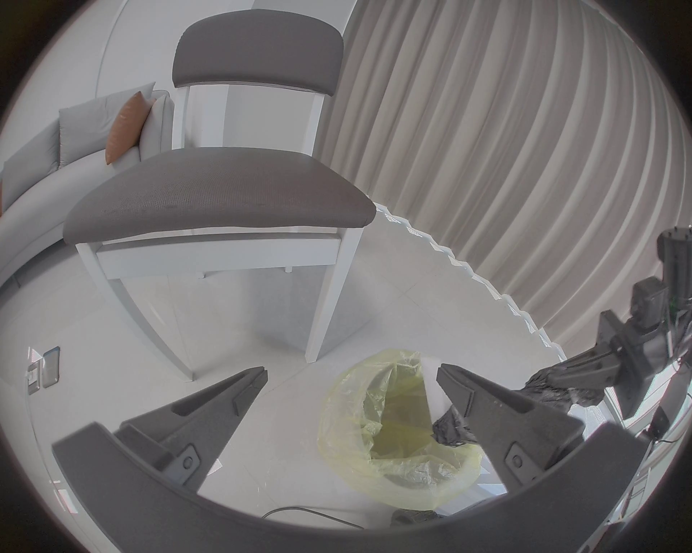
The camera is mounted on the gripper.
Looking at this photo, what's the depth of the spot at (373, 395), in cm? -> 24.5 cm.
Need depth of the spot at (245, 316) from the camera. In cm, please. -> Depth: 53.8 cm.
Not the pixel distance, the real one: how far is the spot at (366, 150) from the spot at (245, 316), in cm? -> Best guess: 158.2 cm.
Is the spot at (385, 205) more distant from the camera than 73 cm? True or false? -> true
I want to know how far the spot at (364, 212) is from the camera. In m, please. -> Close to 0.207 m.
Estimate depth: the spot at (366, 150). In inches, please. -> About 55.9 in.
